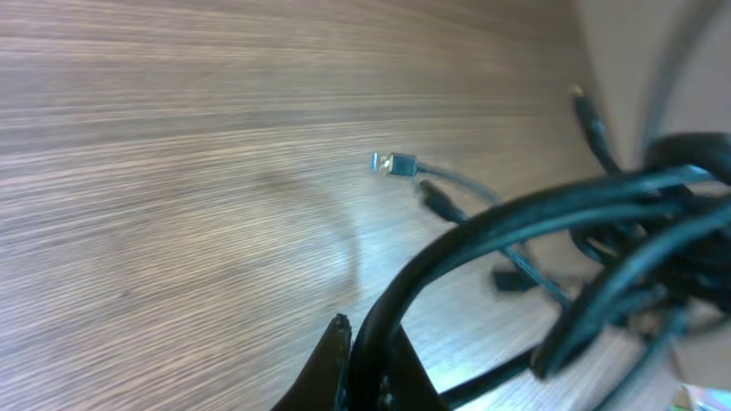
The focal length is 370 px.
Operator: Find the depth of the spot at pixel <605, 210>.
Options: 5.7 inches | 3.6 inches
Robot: 3.6 inches
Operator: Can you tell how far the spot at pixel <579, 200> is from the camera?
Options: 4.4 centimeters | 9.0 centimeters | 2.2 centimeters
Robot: 9.0 centimeters
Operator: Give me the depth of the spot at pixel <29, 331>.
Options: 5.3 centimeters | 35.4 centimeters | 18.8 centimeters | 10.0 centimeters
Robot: 18.8 centimeters
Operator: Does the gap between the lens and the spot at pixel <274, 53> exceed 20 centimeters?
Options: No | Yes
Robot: Yes
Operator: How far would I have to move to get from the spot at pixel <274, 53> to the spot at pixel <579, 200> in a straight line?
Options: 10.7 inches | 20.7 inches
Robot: 10.7 inches
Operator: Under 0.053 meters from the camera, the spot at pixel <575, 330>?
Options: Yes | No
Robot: No
